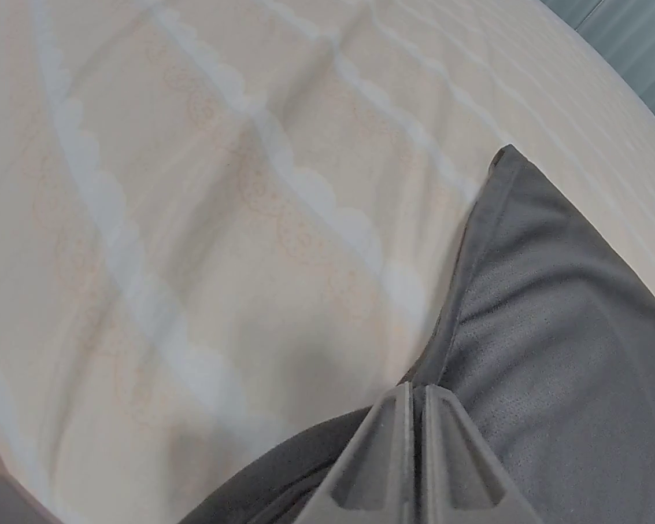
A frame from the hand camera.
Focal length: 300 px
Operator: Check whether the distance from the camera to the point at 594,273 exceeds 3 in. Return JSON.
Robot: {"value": true}
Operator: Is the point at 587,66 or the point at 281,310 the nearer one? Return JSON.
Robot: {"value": "point at 281,310"}
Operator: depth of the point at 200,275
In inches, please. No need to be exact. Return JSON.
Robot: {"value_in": 4}
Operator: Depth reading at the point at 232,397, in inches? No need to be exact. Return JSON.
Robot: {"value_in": 4}
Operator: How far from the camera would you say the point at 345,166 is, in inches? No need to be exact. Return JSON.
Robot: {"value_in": 5}
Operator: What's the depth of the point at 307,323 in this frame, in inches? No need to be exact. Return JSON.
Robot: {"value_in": 4}
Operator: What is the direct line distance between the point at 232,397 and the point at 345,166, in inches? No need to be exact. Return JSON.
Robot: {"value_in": 4}
